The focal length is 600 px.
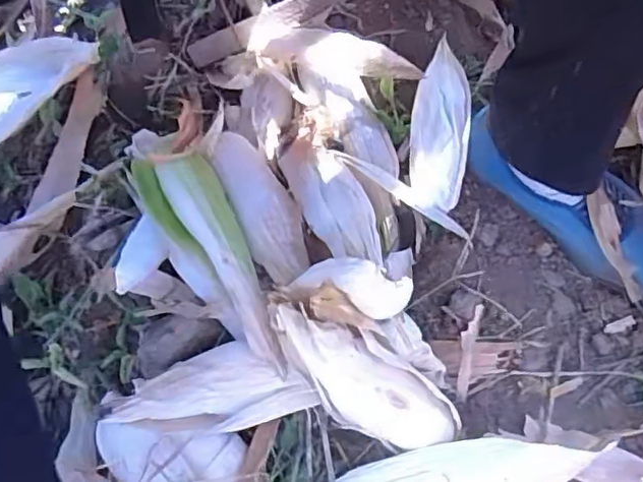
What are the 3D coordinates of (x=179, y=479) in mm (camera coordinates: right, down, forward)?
(-107, 180, 462)

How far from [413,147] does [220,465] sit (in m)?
0.327

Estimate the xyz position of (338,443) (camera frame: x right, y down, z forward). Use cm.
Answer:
(1.5, 17.3, 51.5)

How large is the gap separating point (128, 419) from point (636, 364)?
17.52 inches

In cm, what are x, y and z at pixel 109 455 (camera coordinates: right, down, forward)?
(-17.2, 17.4, 50.2)

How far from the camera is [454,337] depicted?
1.780 feet

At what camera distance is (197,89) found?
678 mm

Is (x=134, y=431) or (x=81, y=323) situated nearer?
(x=134, y=431)

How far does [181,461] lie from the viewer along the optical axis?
1.541ft

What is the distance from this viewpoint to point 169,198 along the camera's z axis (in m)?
0.531

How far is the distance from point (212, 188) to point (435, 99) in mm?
236

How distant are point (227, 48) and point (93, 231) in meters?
0.278

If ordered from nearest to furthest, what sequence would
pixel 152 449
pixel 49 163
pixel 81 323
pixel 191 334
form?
pixel 152 449 < pixel 191 334 < pixel 81 323 < pixel 49 163

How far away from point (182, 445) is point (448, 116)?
380 mm

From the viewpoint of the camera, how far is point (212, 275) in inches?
20.11

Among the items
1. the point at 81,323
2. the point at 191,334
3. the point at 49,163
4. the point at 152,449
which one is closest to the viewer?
the point at 152,449

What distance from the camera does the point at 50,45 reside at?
0.627 metres

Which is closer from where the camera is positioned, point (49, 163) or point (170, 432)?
point (170, 432)

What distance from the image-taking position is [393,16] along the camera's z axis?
2.208 ft

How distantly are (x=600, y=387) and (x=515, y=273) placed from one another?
12.7 centimetres

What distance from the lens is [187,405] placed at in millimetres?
476

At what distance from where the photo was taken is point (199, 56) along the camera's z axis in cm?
69.3
